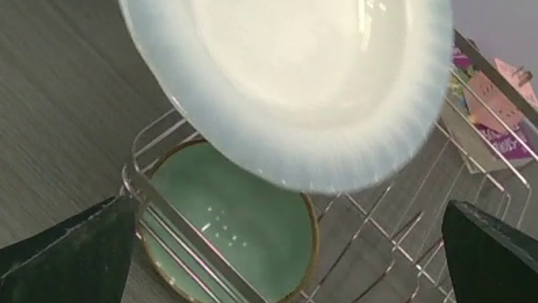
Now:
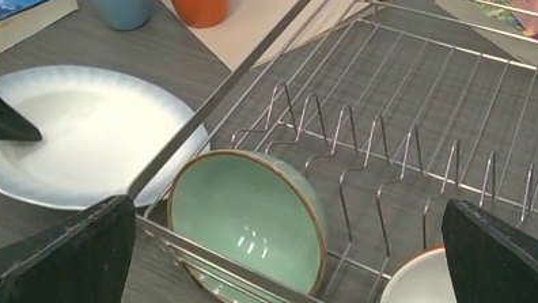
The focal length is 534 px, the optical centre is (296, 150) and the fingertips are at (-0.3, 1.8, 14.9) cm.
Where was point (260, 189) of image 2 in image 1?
[254, 199]
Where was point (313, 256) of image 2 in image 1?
[288, 279]
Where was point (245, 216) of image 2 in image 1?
[222, 208]
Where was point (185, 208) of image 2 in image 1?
[169, 171]
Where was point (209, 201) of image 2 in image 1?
[197, 176]
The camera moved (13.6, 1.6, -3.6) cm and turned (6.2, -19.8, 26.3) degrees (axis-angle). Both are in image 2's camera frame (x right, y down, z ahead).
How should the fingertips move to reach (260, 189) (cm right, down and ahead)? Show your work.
In image 1: (254, 199)
Lens distortion: small
Without the rotation = (254, 199) rotated by (-6.2, 19.8, -26.3) degrees = (478, 231)
Disparity in x = 478 − 260 = 218 px
Pixels from centre = 478 − 296 = 182 px
Depth = (focal length × move right − pixels from centre × move ahead) / disparity = (534 × 13.6 − 182 × (-3.6)) / 218 = (7262.4 − (-655.2)) / 218 = 7917.6 / 218 = 36.3 cm
Right of the camera = (x − centre x) × depth / focal length = (260 − 296) × 36.3 / 534 = -2.4 cm
Down from the camera = (y − centre y) × depth / focal length = (189 − 150) × 36.3 / 534 = 2.7 cm
From the fingertips = (right, down, depth) − fingertips = (-2.4, 2.7, 36.3) − (-0.3, 1.8, 14.9) = (-2.1, 0.9, 21.4) cm
Is that point where the fingertips would close? no
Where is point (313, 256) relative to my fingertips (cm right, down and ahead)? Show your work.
In image 1: (288, 279)
Lens distortion: small
Without the rotation = (288, 279) rotated by (-6.2, 19.8, -26.3) degrees = (557, 297)
Disparity in x = 557 − 313 = 244 px
Pixels from centre = 557 − 296 = 261 px
Depth = (focal length × move right − pixels from centre × move ahead) / disparity = (534 × 13.6 − 261 × (-3.6)) / 244 = (7262.4 − (-939.6)) / 244 = 8202 / 244 = 33.6 cm
Right of the camera = (x − centre x) × depth / focal length = (313 − 296) × 33.6 / 534 = 1.1 cm
Down from the camera = (y − centre y) × depth / focal length = (256 − 150) × 33.6 / 534 = 6.7 cm
From the fingertips = (right, down, depth) − fingertips = (1.1, 6.7, 33.6) − (-0.3, 1.8, 14.9) = (1.4, 4.9, 18.7) cm
Is that point where the fingertips would close? no
